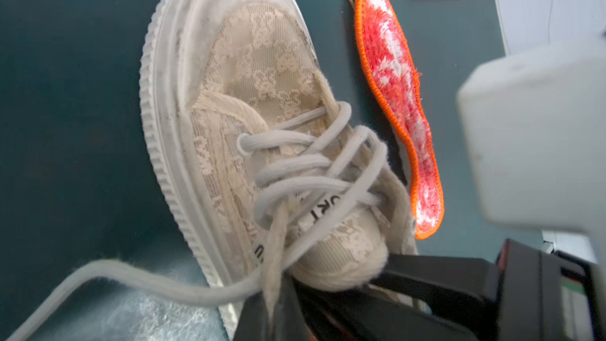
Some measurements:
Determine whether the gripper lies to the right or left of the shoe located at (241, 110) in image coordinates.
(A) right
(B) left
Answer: (A)
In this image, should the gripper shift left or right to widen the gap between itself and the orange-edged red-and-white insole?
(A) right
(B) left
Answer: (B)
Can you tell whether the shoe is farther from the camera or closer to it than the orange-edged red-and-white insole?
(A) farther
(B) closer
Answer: (B)
